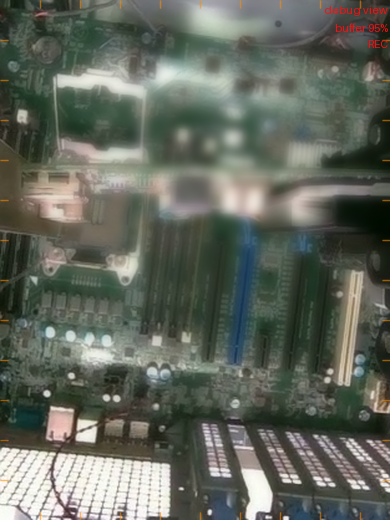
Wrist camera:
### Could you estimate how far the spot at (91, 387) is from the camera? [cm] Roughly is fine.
About 37 centimetres.

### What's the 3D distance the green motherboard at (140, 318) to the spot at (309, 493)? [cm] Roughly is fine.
About 16 centimetres.

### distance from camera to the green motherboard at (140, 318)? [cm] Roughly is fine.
About 37 centimetres.

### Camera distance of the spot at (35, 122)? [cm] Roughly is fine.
About 35 centimetres.

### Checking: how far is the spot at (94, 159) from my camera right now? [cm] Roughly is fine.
About 36 centimetres.

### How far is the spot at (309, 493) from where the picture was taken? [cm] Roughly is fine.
About 27 centimetres.

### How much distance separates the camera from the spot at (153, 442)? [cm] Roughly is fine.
About 36 centimetres.

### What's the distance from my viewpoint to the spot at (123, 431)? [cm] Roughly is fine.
About 36 centimetres.

